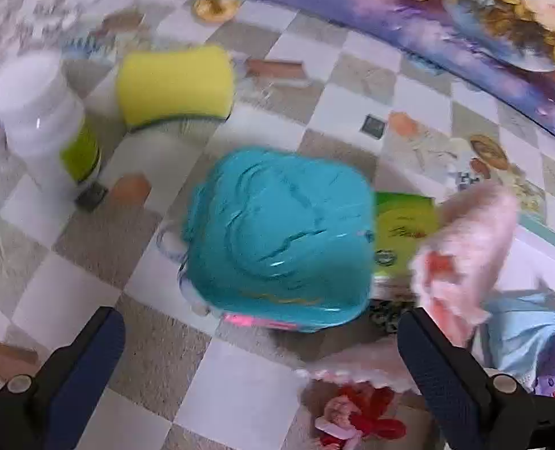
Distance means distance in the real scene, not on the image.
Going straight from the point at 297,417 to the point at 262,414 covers 0.02m.
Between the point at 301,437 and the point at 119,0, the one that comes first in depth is the point at 301,437.
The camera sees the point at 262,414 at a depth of 0.19m.
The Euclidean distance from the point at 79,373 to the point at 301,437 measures 0.16m.
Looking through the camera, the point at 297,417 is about 0.19m away.
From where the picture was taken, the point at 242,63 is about 0.31m away.
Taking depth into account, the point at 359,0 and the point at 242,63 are 0.17m apart.
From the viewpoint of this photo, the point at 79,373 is 0.07m away.
